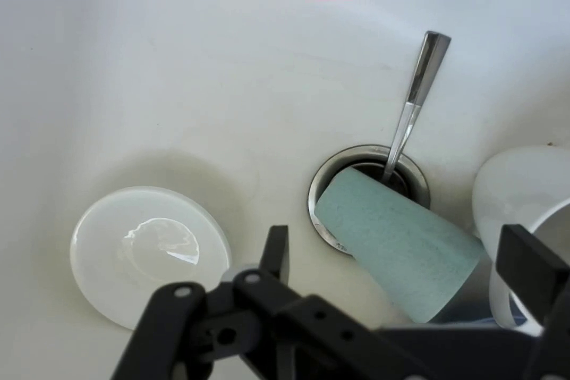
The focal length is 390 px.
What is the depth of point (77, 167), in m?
0.346
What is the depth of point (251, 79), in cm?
33.2
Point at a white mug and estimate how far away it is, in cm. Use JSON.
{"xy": [521, 181], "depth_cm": 25.6}
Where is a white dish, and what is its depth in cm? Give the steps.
Pixel: (149, 254)
Edge pixels: (77, 283), (211, 216)
Apparent span = √((211 - 77)² + (283 - 216)²) = 150 px
Real span ≈ 13.6 cm
Distance = focal length · real span / apparent span = 390 · 13.6 / 150 = 35.4 cm
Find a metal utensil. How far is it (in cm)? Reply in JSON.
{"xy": [422, 80], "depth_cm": 32.4}
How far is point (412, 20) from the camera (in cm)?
30.7
